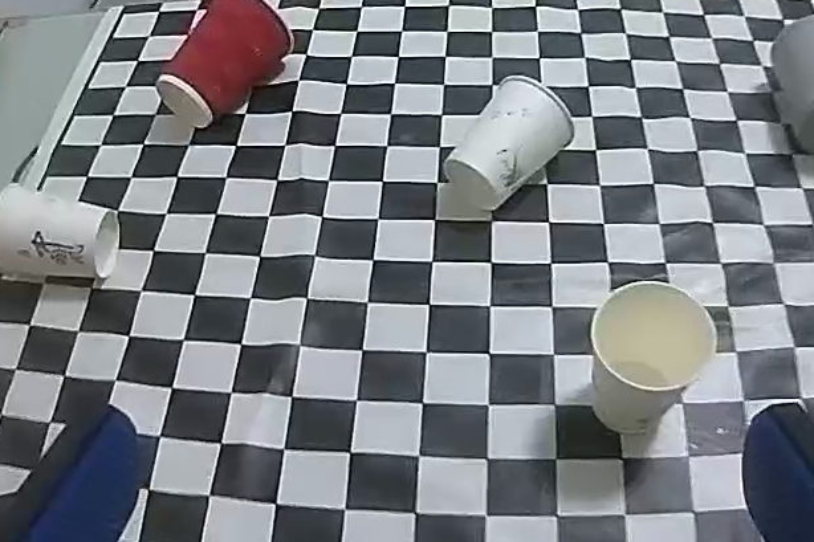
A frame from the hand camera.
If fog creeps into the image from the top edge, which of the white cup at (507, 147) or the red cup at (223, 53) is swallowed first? The red cup
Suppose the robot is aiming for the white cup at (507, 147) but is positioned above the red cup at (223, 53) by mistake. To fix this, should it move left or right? Right
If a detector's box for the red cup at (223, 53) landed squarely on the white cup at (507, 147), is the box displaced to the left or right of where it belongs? Right
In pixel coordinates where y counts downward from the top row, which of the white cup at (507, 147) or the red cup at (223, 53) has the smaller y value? The red cup
